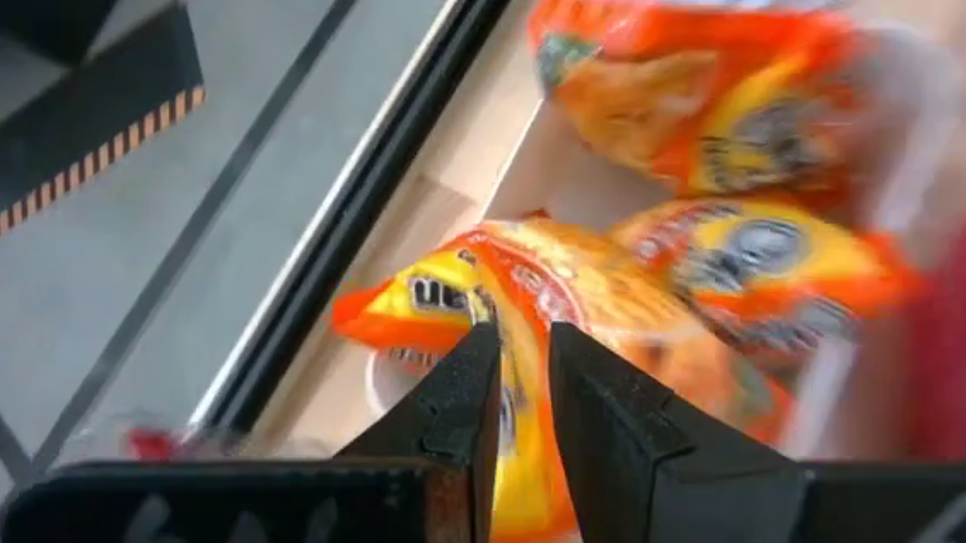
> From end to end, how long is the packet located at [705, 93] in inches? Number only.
3.7
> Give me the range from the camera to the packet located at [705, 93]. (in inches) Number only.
6.3
